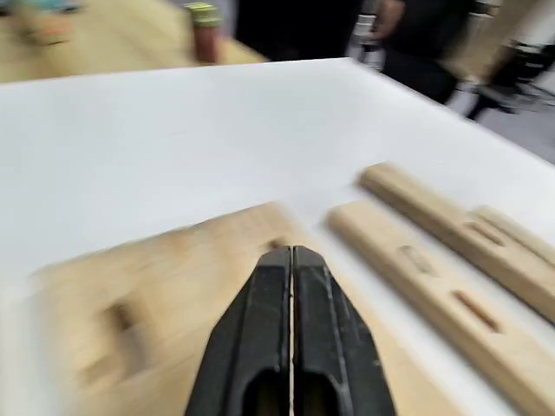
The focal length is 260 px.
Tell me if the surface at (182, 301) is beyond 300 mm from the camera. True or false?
false
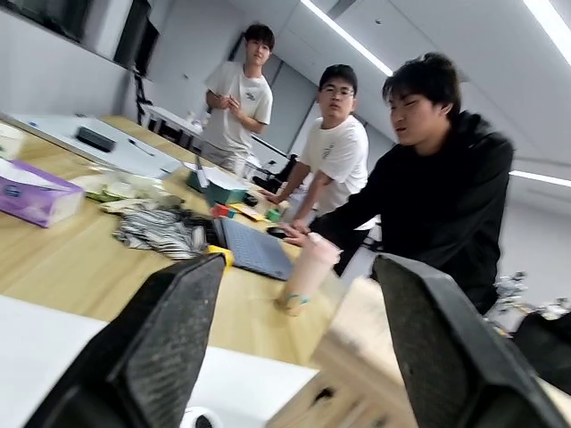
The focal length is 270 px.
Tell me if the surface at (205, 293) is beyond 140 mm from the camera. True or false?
false
